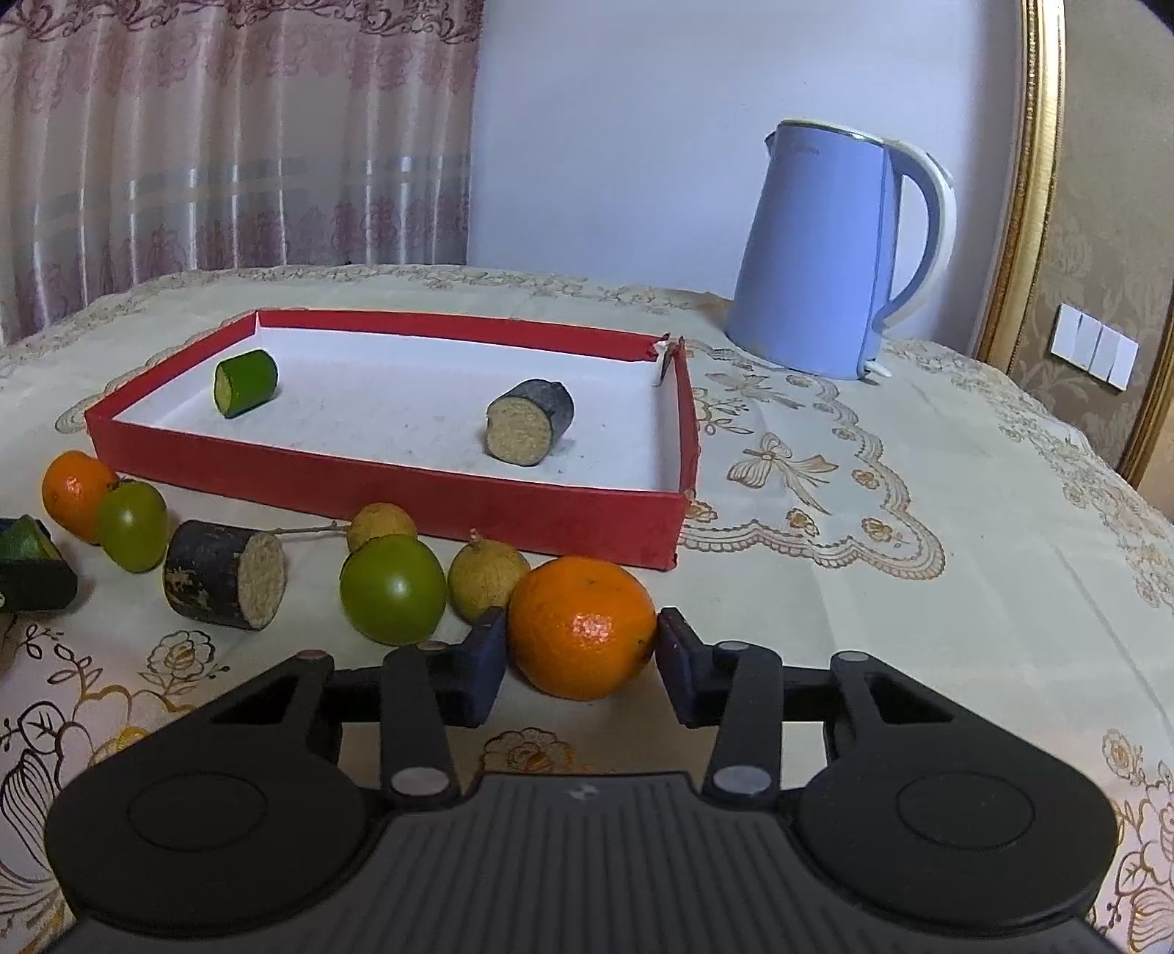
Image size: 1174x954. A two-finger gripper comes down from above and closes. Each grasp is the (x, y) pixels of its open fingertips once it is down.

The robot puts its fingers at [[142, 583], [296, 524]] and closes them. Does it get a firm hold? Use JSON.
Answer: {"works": false, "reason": "slips"}

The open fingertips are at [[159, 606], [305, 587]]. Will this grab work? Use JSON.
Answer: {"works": true}

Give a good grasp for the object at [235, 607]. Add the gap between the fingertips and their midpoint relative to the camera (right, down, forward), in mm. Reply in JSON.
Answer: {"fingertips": [[149, 622], [314, 554]], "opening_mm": 69, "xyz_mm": [-123, 35, 162]}

